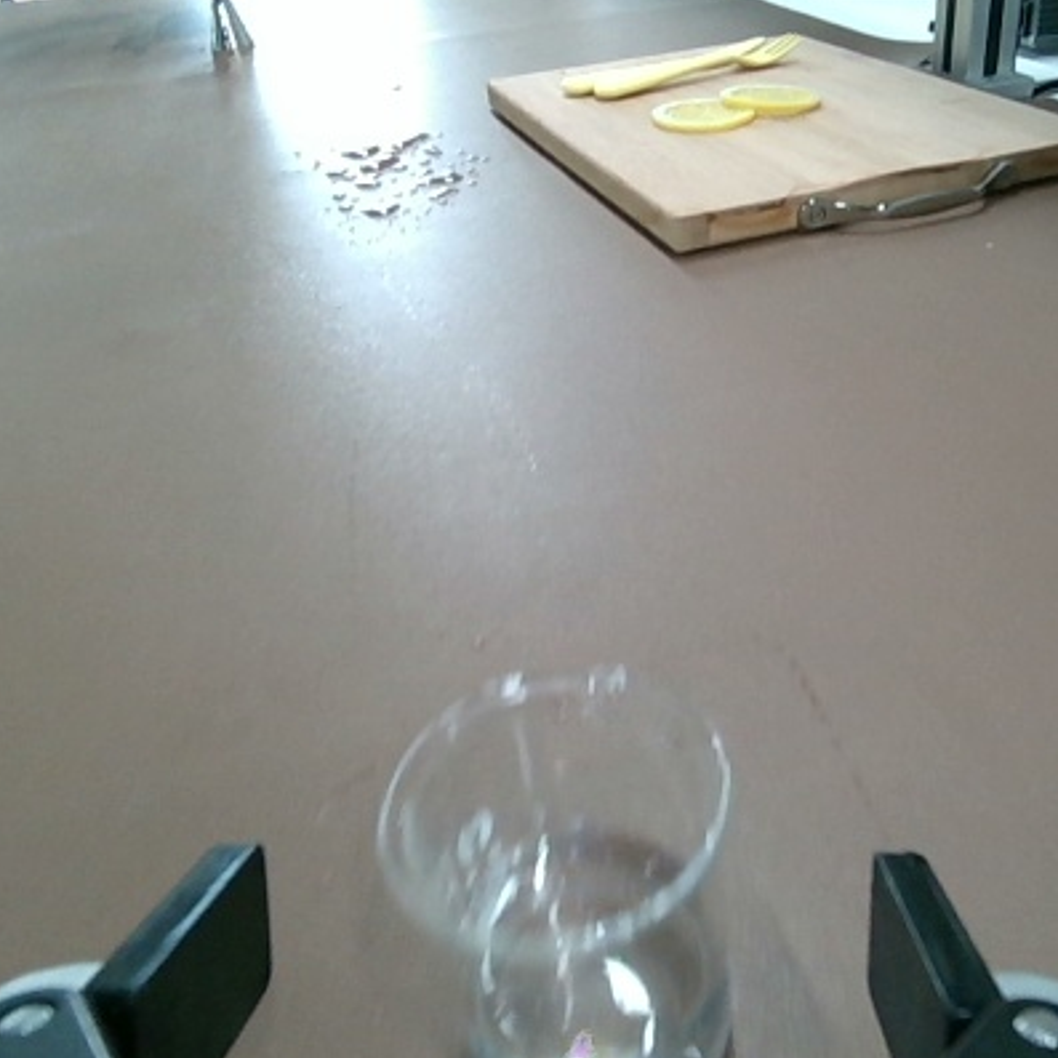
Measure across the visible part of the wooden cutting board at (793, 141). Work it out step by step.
Physical size ≈ 26.0 cm
Opposite edges: (566, 165), (1051, 114)
Apparent size = √((1051 − 566)² + (165 − 114)²) = 488 px
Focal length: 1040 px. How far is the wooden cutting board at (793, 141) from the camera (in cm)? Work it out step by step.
Distance from the camera = focal length × physical size / apparent size = 1040 × 26.0 / 488 = 55.4 cm
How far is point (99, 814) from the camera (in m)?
0.22
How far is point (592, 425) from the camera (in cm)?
34.2
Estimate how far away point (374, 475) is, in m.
0.33
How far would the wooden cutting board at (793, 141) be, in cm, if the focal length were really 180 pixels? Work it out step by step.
Distance from the camera = focal length × physical size / apparent size = 180 × 26.0 / 488 = 9.6 cm
